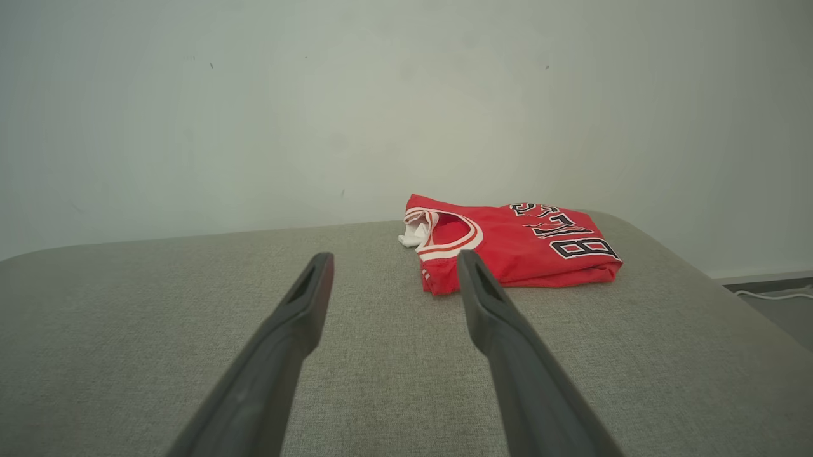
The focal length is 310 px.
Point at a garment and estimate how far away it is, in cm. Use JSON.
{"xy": [540, 245], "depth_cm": 30.8}
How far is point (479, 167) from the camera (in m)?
0.57
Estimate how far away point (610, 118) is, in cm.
53.3
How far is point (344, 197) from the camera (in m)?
0.59
